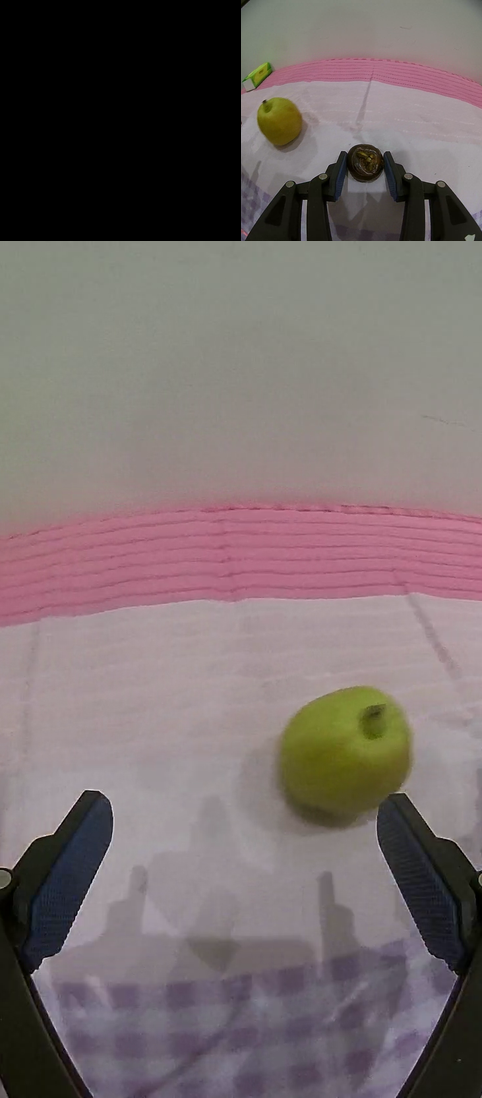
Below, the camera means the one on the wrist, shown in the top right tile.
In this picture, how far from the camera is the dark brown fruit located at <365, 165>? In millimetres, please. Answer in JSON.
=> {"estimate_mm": 92}
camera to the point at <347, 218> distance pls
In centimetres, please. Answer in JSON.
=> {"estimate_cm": 7.7}
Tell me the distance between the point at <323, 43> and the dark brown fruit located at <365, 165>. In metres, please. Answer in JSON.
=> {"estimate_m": 0.379}
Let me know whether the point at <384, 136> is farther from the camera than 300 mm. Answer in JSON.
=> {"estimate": false}
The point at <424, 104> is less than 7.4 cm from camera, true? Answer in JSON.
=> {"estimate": false}
